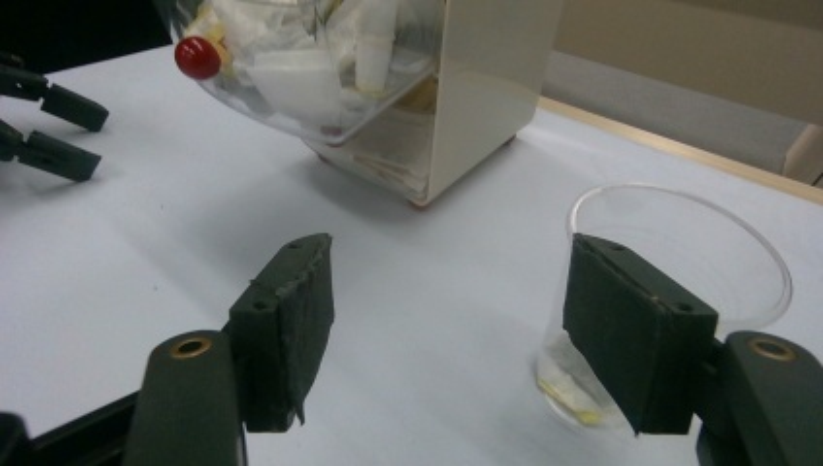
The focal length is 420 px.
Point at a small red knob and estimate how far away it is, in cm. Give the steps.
Pixel: (195, 53)
Edge pixels: (197, 37), (197, 78)
Size in the image = 78 - 37 = 41 px
Actual size ≈ 1.6 cm
Depth = focal length × actual size / size in the image = 420 × 1.6 / 41 = 16.4 cm
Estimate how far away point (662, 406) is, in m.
0.072
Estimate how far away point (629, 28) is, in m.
1.325
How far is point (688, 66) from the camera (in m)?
1.294
